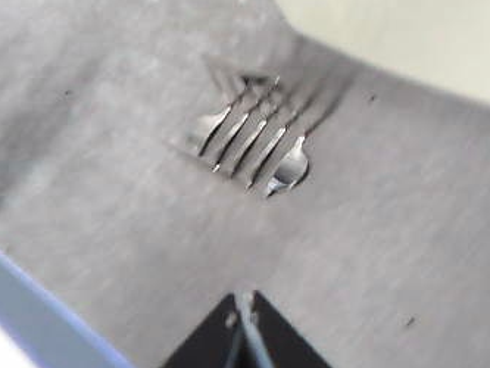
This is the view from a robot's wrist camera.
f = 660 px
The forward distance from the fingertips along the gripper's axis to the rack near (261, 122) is 39 cm.
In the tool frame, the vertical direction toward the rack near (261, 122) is down.
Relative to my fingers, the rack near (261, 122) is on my right.
